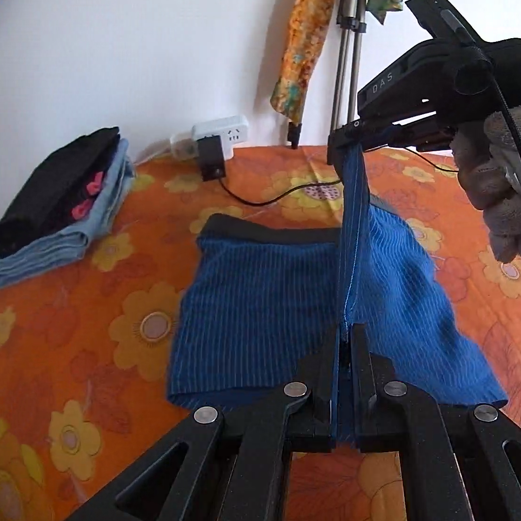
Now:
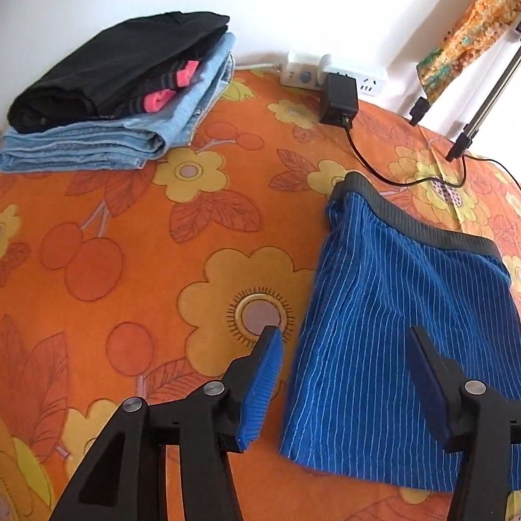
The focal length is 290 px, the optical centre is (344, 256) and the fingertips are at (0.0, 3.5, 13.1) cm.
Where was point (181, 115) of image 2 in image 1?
[94, 215]
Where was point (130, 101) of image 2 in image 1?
[64, 215]
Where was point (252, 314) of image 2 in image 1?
[150, 326]
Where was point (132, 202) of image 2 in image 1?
[79, 280]
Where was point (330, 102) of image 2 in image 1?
[202, 163]
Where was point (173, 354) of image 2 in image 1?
[106, 361]
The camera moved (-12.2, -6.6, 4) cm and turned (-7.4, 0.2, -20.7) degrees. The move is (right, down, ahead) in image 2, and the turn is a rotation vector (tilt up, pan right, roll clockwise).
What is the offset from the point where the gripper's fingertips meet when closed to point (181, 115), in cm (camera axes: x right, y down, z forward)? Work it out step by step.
In image 1: (94, 215)
Lens distortion: too large to triangulate
Depth by eye ≈ 19.3 cm
Right of the camera ≈ -13.7 cm
Down from the camera ≈ -11.8 cm
From the fingertips = (right, down, depth) - fingertips = (-13.7, -11.8, 19.3) - (0.0, 3.5, 13.1) = (-13.7, -15.3, 6.2) cm
Between the fingers? no
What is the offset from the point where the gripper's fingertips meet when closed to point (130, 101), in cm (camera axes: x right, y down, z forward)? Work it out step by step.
In image 1: (64, 215)
Lens distortion: too large to triangulate
Depth by eye ≈ 16.9 cm
Right of the camera ≈ -18.2 cm
Down from the camera ≈ -13.2 cm
From the fingertips = (right, down, depth) - fingertips = (-18.2, -13.2, 16.9) - (0.0, 3.5, 13.1) = (-18.2, -16.7, 3.8) cm
Between the fingers? no
